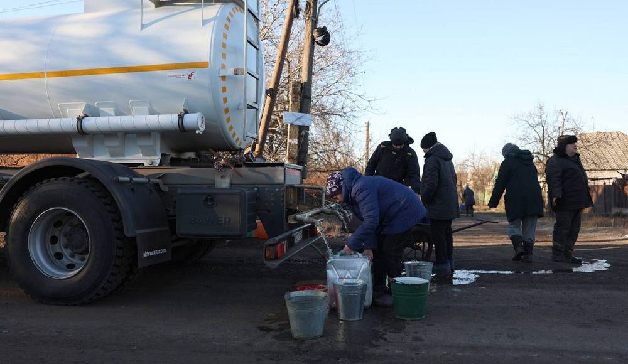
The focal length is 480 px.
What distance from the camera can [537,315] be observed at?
4309mm

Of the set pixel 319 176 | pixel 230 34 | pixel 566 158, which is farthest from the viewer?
pixel 319 176

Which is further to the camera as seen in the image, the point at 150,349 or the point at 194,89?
the point at 194,89

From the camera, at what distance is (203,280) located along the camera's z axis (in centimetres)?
580

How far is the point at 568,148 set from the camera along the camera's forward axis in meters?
7.21

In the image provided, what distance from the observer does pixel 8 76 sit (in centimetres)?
529

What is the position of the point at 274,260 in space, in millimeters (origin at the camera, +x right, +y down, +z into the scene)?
(-335, 658, 4078)

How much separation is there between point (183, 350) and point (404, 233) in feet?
7.56

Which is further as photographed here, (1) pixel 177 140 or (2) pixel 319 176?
(2) pixel 319 176

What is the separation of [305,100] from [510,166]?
152 inches

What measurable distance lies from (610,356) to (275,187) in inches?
122

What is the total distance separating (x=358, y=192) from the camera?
4547 millimetres

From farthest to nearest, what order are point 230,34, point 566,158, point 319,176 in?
point 319,176
point 566,158
point 230,34

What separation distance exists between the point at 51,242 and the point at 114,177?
107 centimetres

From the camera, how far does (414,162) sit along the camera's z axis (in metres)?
6.79

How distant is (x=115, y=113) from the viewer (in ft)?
17.0

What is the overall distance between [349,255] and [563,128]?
28.9 metres

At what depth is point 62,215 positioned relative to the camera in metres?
4.80

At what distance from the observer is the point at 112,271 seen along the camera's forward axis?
4.48 meters

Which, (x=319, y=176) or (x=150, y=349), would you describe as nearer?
(x=150, y=349)

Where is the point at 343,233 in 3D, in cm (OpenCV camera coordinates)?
(59, 103, 962)

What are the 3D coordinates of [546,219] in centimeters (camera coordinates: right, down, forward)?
(908, 149, 1897)

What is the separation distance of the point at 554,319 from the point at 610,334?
47cm
